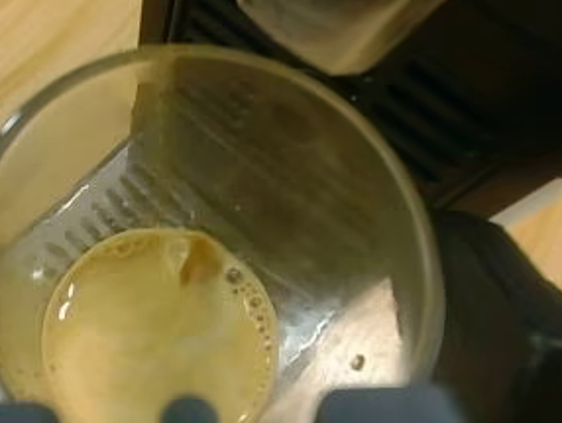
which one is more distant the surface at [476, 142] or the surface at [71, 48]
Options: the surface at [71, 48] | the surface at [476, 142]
the surface at [71, 48]
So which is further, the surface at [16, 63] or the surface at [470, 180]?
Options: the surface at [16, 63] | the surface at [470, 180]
the surface at [16, 63]
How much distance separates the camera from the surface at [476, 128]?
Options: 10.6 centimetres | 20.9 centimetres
10.6 centimetres
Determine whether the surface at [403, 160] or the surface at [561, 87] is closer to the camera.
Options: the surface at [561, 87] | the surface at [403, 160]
the surface at [561, 87]
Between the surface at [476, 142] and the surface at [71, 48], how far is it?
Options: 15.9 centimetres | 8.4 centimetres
15.9 centimetres
